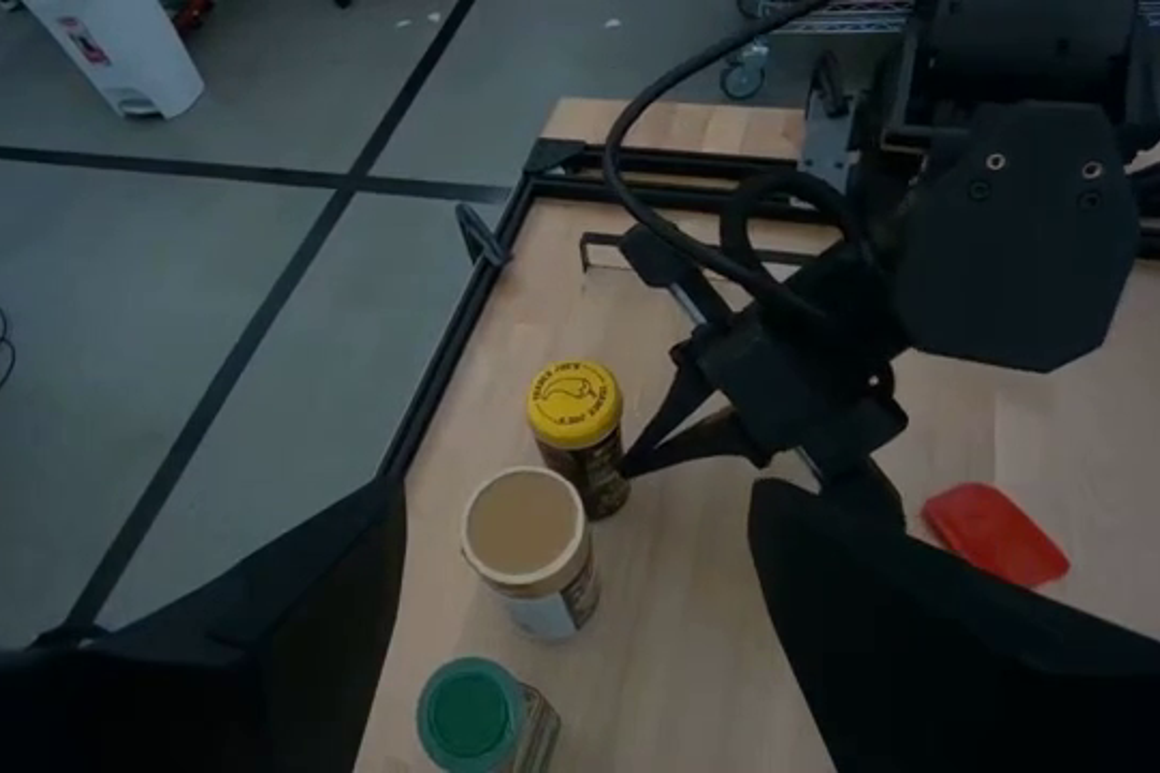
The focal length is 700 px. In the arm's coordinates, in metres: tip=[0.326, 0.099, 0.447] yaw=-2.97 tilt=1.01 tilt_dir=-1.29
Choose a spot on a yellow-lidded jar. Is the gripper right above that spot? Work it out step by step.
Yellow-lidded jar: at (572, 396)
Spot straight below the gripper: below the picture
Offset right in the picture ~ -0.015 m
Offset up in the picture ~ 0.163 m
Picture right, in the arm's axes = (cos(yaw), sin(yaw)) = (cos(-2.97), sin(-2.97)) = (-0.985, -0.171)
Picture up, in the arm's axes = (-sin(yaw), cos(yaw)) = (0.171, -0.985)
Move = offset right * picture right + offset up * picture up = -0.015 * (-0.985, -0.171) + 0.163 * (0.171, -0.985) = (0.043, -0.158) m
Target = tip + move = (0.326, 0.099) + (0.043, -0.158) = (0.369, -0.059) m
Length of the move = sqrt(0.043**2 + (-0.158)**2) = 0.164 m
Lined up (within 0.02 m)? 0.164 >= 0.02, so no
